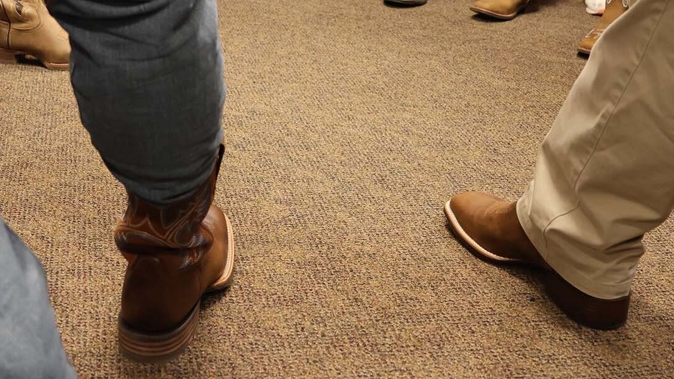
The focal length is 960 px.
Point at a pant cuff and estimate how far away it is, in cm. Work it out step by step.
Location: (563, 263)
Edge pixels: (517, 216), (617, 298)
Apparent size = √((617 - 517)² + (298 - 216)²) = 129 px
Real size ≈ 16.0 cm
Distance = focal length · real size / apparent size = 960 · 16.0 / 129 = 119.1 cm
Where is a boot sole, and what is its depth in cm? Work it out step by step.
Location: (550, 282)
Edge pixels: (444, 210), (620, 326)
Apparent size = √((620 - 444)² + (326 - 210)²) = 211 px
Real size ≈ 26.4 cm
Distance = focal length · real size / apparent size = 960 · 26.4 / 211 = 120.1 cm
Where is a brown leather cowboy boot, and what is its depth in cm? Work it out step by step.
Location: (170, 268)
Edge pixels: (140, 360), (222, 146)
Apparent size = √((222 - 140)² + (360 - 146)²) = 229 px
Real size ≈ 24.6 cm
Distance = focal length · real size / apparent size = 960 · 24.6 / 229 = 103.1 cm
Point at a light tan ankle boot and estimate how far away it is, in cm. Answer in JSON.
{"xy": [11, 5], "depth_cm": 184.2}
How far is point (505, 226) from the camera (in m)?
1.27
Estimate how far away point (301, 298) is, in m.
1.20
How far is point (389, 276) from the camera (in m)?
1.26
